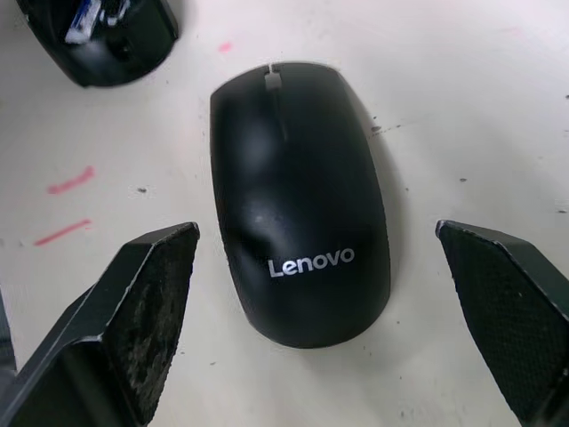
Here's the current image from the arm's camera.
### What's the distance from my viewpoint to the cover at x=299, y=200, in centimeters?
approx. 11.7 centimeters

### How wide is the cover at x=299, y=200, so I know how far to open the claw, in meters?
approx. 0.059 meters

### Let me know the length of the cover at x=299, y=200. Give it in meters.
approx. 0.116 meters

